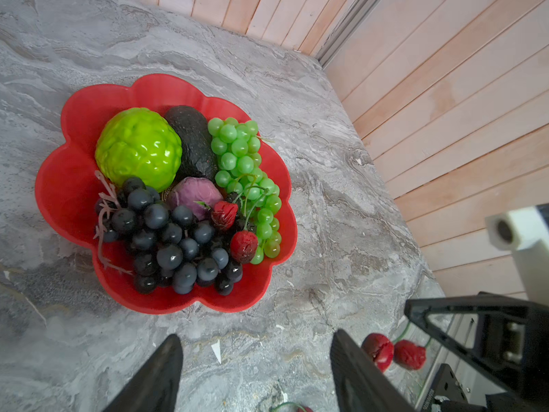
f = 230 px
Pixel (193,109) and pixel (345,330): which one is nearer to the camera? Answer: pixel (193,109)
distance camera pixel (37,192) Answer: 5.9 in
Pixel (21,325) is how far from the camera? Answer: 6.0 in
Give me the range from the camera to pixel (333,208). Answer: 17.4 in
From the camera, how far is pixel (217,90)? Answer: 15.1 in
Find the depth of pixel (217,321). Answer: 9.4 in
